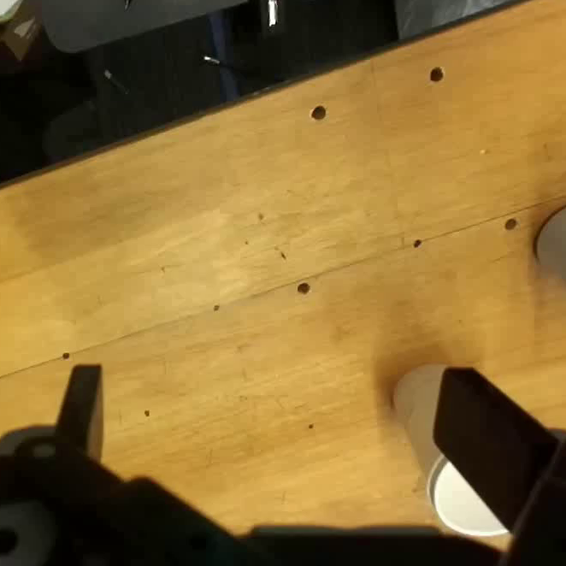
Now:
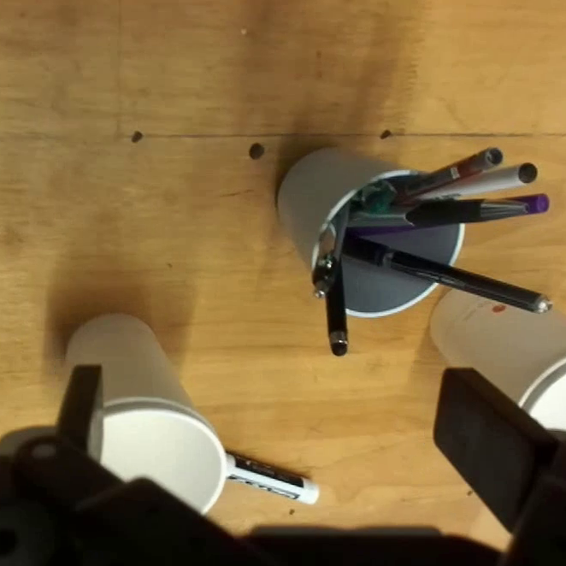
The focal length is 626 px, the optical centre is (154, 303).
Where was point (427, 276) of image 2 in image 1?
out of view
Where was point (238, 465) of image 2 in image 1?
hidden
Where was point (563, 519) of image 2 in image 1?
on the gripper
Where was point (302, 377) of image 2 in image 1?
out of view
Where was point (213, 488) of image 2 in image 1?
hidden
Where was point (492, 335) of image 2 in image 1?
out of view
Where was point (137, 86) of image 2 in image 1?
[411, 212]
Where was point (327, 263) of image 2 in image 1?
out of view
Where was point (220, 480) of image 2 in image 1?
hidden
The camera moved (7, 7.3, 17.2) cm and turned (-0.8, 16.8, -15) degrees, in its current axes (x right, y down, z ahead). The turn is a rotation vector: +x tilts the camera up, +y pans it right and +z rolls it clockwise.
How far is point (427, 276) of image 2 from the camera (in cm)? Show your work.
Match in image 1: out of view, so can't triangulate
Depth by eye: about 31.1 cm
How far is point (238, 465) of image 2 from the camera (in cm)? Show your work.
Match in image 1: hidden, so can't triangulate
Depth by eye: about 45.1 cm
